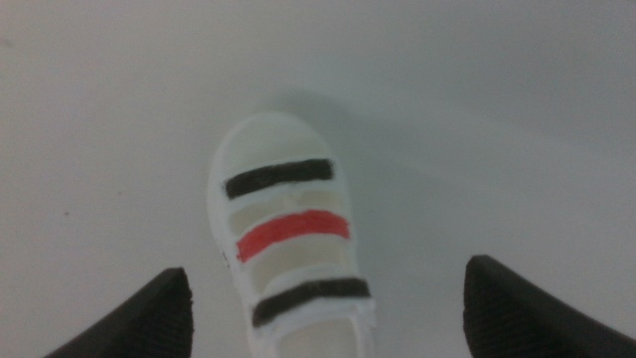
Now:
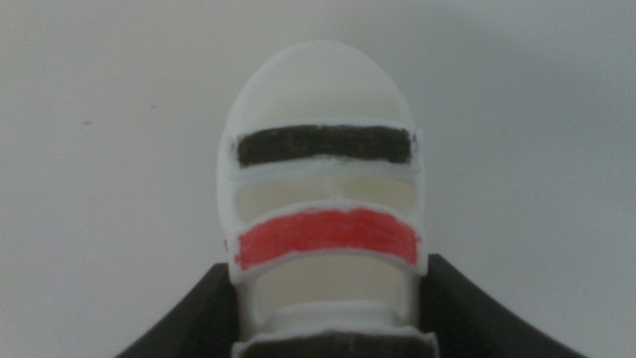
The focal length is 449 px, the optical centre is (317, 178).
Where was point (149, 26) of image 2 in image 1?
[111, 133]
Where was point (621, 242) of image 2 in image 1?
[521, 250]
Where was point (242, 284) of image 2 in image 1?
moved
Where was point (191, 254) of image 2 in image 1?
hidden
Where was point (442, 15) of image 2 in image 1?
[344, 93]
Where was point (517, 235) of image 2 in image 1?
[434, 257]
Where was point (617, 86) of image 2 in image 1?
[492, 127]
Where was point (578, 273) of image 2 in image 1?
hidden
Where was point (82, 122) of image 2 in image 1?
[64, 217]
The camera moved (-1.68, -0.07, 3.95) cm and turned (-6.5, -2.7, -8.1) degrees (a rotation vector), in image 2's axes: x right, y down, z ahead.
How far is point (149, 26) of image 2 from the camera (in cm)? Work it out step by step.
Match in image 1: (111, 133)
Lens distortion: small
Corrected for the turn = (111, 133) rotated by (6.5, 2.7, 8.1) degrees = (144, 55)
Shift in y = 55 - 26 = 29 px
Pixels from centre = 55 - 178 = -123 px
Depth = (focal length · move down - pixels from centre · move ahead) / shift = (449 · (-0.07) - (-123) · 3.95) / 29 = (-31.43 - (-485.85)) / 29 = 454.42 / 29 = 15.7 cm
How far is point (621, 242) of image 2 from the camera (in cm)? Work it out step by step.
Match in image 1: (521, 250)
Lens distortion: small
Corrected for the turn = (521, 250) rotated by (6.5, 2.7, 8.1) degrees = (535, 229)
Shift in x = 535 - 621 = -86 px
Pixels from centre = 535 - 317 = 218 px
Depth = (focal length · move right - pixels from centre · move ahead) / shift = (449 · (-1.68) - 218 · 3.95) / (-86) = (-754.32 - 861.1) / (-86) = -1615.42 / (-86) = 18.8 cm
